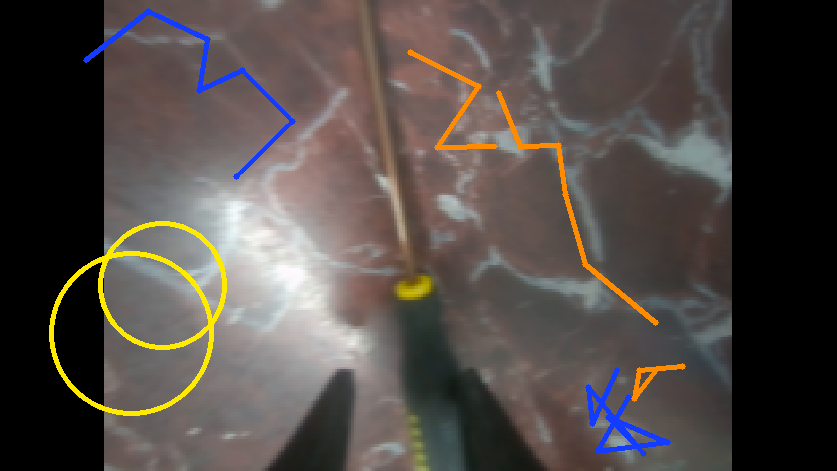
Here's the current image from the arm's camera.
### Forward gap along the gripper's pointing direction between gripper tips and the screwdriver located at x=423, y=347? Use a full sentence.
Ignoring sideways offset, the screwdriver located at x=423, y=347 is ahead of the fingertips along the gripper's axis by 0.8 in.

